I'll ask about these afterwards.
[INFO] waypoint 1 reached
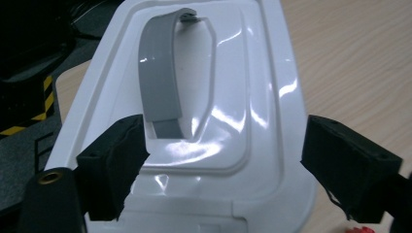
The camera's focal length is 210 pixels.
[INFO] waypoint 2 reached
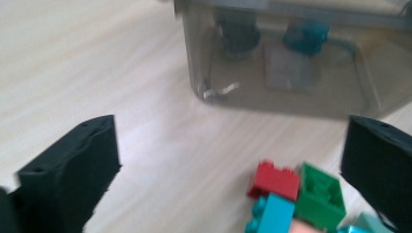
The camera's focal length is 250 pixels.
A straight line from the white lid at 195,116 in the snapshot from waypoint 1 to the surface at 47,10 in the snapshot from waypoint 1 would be 164.6 cm long.
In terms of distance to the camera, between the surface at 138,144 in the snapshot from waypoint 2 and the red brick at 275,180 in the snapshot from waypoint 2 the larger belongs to the surface at 138,144 in the snapshot from waypoint 2.
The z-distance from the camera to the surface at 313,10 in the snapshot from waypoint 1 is 38.2 cm.
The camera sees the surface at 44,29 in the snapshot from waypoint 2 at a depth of 29.3 cm.
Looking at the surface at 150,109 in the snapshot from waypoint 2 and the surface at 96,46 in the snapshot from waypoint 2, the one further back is the surface at 96,46 in the snapshot from waypoint 2.
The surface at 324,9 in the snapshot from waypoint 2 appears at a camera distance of 13.2 cm.
